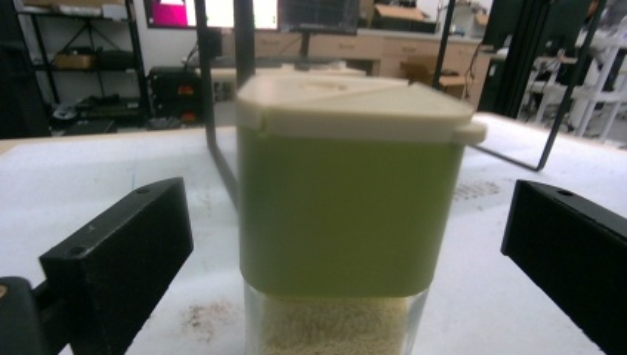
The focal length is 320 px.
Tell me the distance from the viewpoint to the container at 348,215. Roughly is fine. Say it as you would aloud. eight centimetres
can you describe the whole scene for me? a green container with a cream lid and a clear bottom holding something grainy stands on a white tabletop, between two black gripper fingers. there are thin dark frame bars around it. behind the table is a cluttered room with shelves, screens and some boxes.
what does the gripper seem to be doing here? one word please grasping
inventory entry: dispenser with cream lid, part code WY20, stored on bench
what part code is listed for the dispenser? the part code listed is WY20.
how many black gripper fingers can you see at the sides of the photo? two fingers
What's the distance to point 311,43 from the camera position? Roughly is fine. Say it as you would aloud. two hundred forty-four centimetres
